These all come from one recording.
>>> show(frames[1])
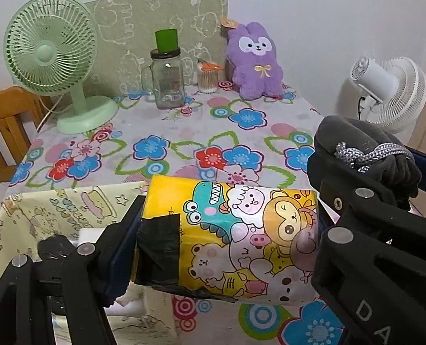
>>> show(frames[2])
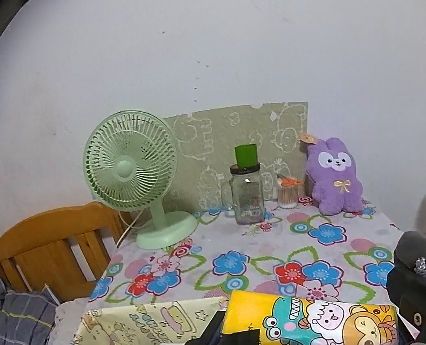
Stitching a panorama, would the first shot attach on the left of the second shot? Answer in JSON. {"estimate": "no"}
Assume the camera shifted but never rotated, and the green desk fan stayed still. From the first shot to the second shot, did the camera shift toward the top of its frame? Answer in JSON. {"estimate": "yes"}
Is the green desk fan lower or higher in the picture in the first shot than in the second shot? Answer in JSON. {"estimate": "higher"}
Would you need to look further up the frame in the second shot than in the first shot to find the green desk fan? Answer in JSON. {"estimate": "no"}
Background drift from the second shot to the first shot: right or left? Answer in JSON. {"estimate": "left"}
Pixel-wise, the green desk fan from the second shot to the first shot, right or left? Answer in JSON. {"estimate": "left"}
